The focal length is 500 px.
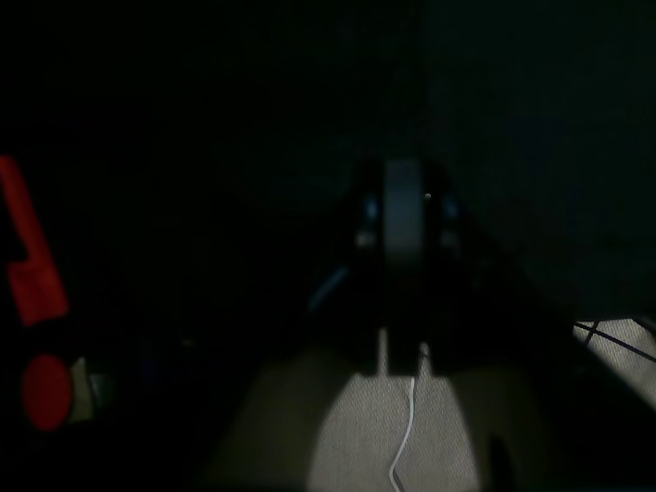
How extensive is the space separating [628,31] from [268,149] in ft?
0.43

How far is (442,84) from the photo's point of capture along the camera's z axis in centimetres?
16.5

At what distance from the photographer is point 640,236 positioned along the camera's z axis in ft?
0.57

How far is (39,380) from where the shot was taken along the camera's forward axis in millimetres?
159

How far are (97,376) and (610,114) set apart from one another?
20.0 centimetres

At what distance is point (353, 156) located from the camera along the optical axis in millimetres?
172

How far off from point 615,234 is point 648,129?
0.04m

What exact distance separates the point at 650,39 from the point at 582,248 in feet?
0.26

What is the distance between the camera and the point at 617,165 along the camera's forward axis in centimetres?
16.8

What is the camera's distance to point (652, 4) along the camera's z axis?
0.16 m

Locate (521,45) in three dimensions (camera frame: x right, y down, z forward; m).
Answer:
(0.066, -0.068, 0.161)

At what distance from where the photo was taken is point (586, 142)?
0.548 feet

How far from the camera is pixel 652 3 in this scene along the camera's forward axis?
0.16 metres

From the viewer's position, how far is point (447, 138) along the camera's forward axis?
16.9 cm

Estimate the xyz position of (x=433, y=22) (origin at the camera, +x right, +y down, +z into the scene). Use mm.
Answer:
(35, -75, 162)

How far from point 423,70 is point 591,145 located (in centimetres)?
6.6

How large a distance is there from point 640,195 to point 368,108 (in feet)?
0.34

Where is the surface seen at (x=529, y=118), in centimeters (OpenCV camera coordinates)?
(7.0, -4.5, 16.6)
